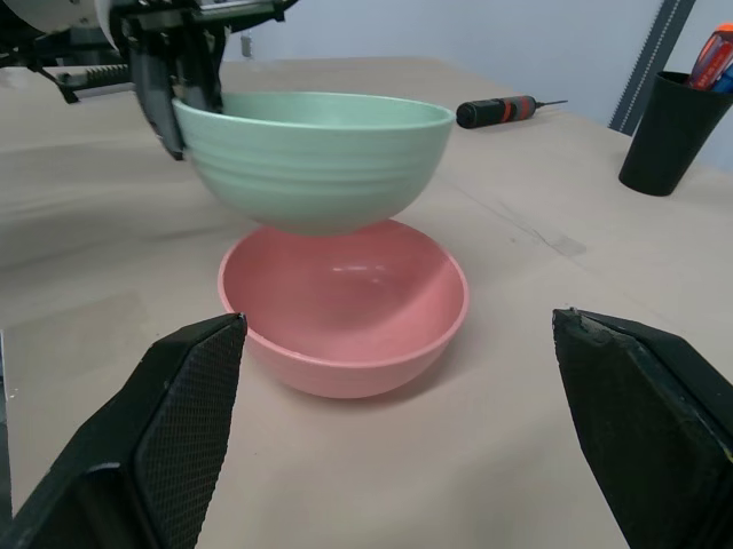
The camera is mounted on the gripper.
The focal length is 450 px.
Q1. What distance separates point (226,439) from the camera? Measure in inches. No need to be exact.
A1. It's roughly 3 in from the lens.

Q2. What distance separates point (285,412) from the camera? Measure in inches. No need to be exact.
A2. It's roughly 9 in from the lens.

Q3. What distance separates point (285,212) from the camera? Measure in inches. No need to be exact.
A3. It's roughly 8 in from the lens.

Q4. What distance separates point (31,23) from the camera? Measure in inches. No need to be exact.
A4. It's roughly 11 in from the lens.

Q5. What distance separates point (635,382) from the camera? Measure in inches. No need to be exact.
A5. It's roughly 3 in from the lens.

